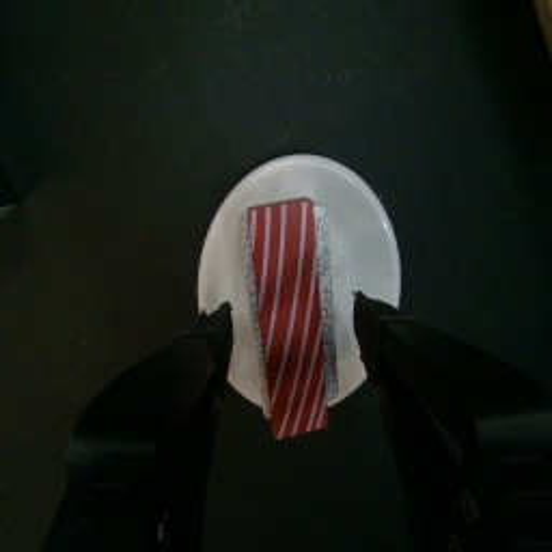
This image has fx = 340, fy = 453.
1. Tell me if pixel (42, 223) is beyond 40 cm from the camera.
No.
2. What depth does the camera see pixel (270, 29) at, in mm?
198 mm.
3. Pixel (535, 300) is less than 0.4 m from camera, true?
Yes.
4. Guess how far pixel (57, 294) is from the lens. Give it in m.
0.217 m.
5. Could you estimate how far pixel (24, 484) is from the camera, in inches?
9.3 in.
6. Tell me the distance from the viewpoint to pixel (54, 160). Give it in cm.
20.4 cm.
